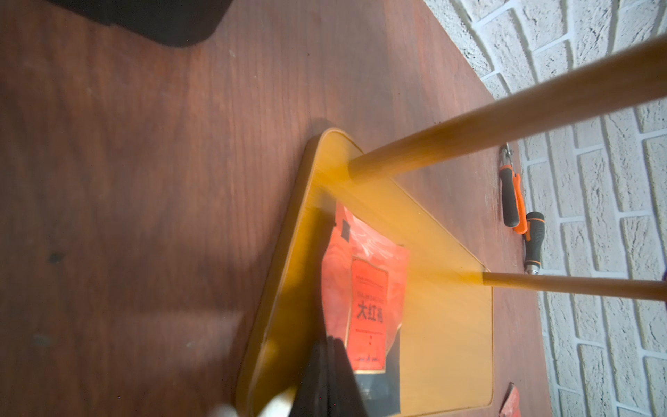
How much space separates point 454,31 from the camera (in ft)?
1.11

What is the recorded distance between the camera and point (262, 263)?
0.10 m

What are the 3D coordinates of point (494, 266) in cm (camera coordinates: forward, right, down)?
(34.1, 24.3, 7.1)

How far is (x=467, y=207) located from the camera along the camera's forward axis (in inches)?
11.31

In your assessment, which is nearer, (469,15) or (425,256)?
(425,256)

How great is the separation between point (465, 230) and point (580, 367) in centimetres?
60.4

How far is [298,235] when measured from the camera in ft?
0.34

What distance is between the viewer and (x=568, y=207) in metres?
0.57

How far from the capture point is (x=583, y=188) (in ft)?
1.80

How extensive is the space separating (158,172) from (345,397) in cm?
8.8

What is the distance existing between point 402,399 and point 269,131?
0.17 m

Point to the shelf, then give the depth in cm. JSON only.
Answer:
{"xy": [451, 343], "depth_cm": 19.7}

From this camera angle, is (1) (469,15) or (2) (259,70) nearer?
(2) (259,70)

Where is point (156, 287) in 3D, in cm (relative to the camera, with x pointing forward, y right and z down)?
(7.7, -5.6, 2.2)

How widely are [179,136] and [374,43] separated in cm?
16.6

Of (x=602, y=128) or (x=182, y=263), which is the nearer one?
(x=182, y=263)

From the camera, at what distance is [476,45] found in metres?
0.37

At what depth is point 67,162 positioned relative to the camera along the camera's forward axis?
0.217 ft
